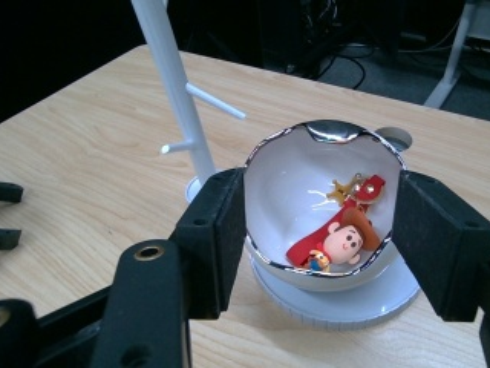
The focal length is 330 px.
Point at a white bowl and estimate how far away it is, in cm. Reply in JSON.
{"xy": [314, 154], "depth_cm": 30.9}
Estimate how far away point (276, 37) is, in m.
1.586
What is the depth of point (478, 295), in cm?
7.4
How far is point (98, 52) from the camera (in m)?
0.959
